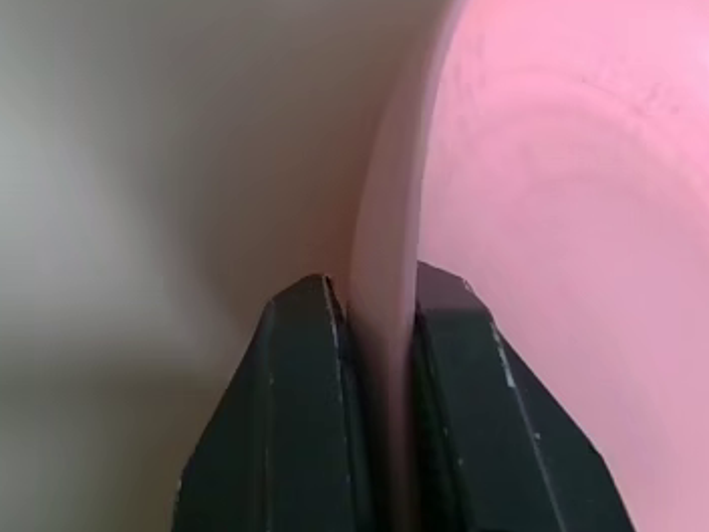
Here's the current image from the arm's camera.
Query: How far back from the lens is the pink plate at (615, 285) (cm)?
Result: 16.4
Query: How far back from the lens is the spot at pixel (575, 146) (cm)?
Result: 16.0
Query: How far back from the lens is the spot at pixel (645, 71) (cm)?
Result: 17.5
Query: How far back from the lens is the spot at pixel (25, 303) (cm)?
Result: 9.5
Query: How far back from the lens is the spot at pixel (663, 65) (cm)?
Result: 17.9
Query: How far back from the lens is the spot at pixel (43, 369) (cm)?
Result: 9.5
